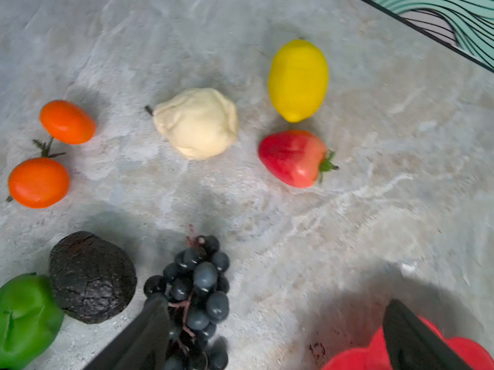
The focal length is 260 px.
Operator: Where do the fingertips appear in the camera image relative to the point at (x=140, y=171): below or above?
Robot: below
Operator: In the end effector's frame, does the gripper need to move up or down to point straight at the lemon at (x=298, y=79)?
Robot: up
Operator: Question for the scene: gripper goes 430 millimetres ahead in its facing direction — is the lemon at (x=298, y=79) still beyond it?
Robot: no
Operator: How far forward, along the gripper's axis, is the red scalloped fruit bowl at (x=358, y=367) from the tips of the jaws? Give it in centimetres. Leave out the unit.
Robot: 7.5
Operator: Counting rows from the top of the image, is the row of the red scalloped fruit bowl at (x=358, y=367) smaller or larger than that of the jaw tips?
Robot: larger
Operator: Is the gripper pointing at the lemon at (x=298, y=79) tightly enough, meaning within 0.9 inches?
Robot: no
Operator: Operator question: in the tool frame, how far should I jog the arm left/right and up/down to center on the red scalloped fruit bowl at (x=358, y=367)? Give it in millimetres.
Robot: 77 right; 189 down
